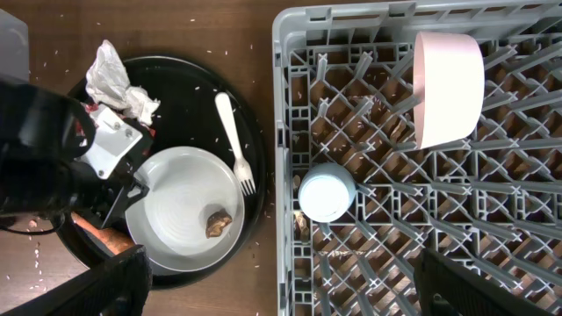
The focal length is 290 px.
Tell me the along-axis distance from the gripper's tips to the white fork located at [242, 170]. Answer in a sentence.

Looking down the gripper's axis, the fingertips are behind the white fork located at [242, 170] by 11.9 in.

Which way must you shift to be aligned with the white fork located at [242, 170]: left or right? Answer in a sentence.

From the hand's current position, the white fork located at [242, 170] is to the left.

